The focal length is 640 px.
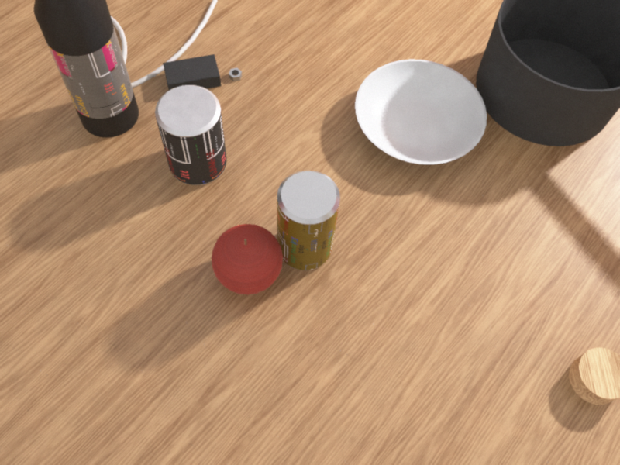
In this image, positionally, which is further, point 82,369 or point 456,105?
point 456,105

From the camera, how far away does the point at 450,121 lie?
0.871 metres

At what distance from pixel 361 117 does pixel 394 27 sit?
0.658 feet

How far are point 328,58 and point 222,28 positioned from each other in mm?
164

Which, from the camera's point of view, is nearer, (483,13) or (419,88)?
(419,88)

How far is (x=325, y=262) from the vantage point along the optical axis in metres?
0.762

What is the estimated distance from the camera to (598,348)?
0.704 metres

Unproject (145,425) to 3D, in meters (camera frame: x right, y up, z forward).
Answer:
(-0.172, -0.201, 0.671)

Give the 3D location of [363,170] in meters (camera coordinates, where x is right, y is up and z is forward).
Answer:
(0.070, 0.080, 0.832)

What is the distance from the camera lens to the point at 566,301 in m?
0.758

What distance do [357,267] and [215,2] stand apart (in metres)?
0.471

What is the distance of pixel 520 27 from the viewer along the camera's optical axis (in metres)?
0.924

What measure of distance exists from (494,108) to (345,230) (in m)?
0.275

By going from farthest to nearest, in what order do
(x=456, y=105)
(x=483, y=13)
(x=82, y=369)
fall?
1. (x=483, y=13)
2. (x=456, y=105)
3. (x=82, y=369)

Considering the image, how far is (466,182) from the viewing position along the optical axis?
32.70 inches

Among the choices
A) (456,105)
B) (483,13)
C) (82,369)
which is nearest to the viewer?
(82,369)

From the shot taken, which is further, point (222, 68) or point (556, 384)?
point (222, 68)

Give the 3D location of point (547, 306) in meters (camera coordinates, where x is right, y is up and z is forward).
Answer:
(0.279, -0.087, 0.754)

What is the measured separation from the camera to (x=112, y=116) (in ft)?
2.647

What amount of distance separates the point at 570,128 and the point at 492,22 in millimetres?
237

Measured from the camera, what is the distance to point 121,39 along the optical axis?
0.914 metres

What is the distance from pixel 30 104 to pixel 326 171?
407 mm

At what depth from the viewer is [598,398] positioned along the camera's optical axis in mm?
685
